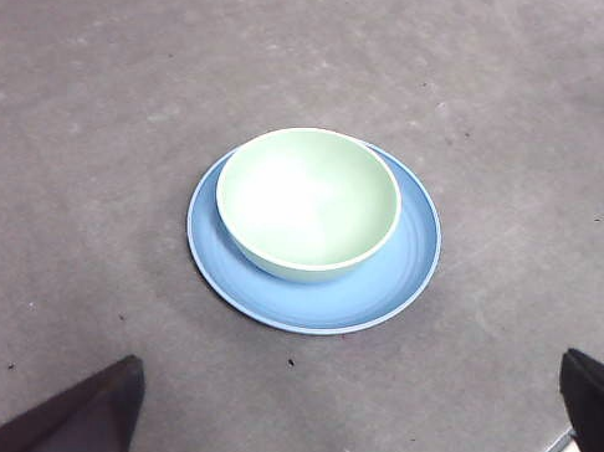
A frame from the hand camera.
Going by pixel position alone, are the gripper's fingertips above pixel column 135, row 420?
yes
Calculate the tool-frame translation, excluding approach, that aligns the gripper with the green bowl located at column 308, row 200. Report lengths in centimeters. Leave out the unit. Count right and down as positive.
(-4.0, 7.1)
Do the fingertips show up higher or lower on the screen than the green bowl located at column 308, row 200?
lower
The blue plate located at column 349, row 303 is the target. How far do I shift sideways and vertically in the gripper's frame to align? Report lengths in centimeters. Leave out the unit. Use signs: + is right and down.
(-0.5, 13.0)
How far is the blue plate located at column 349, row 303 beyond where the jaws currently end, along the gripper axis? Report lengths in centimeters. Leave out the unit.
27.9
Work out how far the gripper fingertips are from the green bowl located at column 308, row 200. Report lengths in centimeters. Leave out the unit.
36.3
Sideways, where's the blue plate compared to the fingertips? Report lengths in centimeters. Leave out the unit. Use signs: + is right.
-0.5
